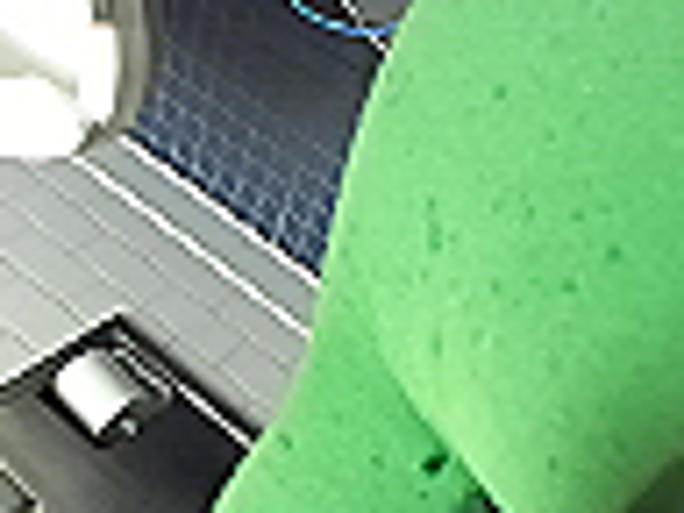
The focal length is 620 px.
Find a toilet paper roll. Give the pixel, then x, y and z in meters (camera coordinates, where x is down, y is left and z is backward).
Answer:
[103, 388], at (0.171, 0.306, -0.862)

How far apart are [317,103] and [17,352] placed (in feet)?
1.776

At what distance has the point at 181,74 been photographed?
3.573 feet

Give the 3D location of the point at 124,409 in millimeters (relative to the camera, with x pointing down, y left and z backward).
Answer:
(201, 281, -867)

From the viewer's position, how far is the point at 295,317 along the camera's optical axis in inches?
40.89

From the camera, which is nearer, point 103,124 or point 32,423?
point 103,124

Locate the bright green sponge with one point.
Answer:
[644,224]

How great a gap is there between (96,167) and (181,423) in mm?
534

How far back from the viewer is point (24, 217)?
1.070m

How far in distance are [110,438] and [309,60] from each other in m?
0.586

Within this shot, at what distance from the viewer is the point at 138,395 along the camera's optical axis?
874 millimetres

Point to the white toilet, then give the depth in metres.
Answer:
[3, 10], 0.798 metres

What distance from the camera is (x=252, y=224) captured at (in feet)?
3.754

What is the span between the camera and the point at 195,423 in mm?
891

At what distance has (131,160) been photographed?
121.0cm

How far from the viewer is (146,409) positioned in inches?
34.78

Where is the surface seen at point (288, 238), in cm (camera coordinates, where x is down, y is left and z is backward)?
(-3.2, 8.9, -110.8)

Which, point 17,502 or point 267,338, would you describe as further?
point 267,338

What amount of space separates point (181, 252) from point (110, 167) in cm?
24.2
